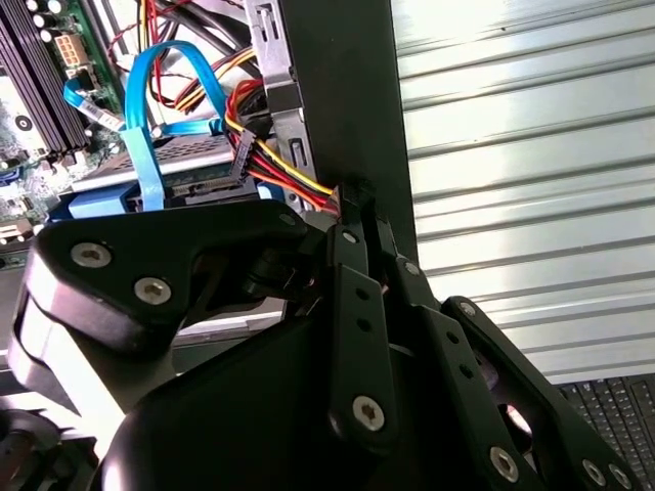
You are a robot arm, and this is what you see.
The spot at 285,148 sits 16 centimetres from the camera.
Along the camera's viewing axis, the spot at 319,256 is 11 centimetres out.
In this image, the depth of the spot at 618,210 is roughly 35 centimetres.
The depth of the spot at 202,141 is 22 centimetres.
